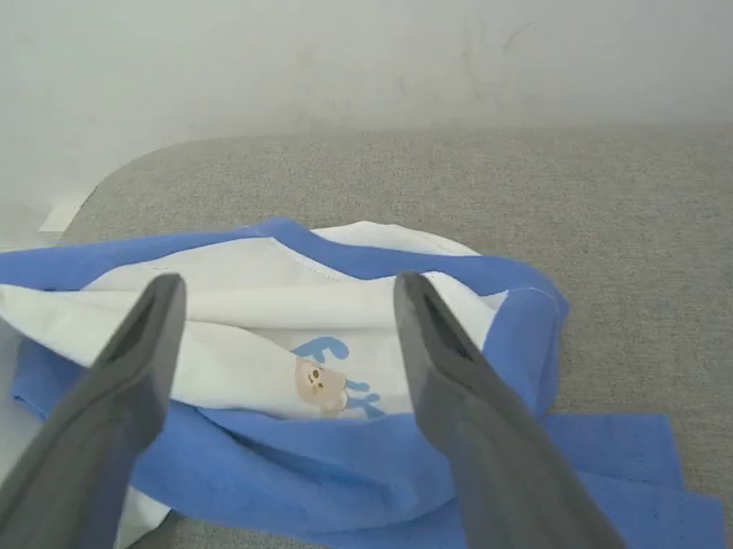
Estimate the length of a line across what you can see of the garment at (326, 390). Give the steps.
Physical span: about 13.8 cm
Opposite edges: (316, 542), (337, 228)
Span in pixels = sqrt((337 - 316)^2 + (542 - 228)^2) = 315 px
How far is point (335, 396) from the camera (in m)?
0.194
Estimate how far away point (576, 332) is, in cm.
24.4
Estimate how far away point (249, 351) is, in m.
0.197
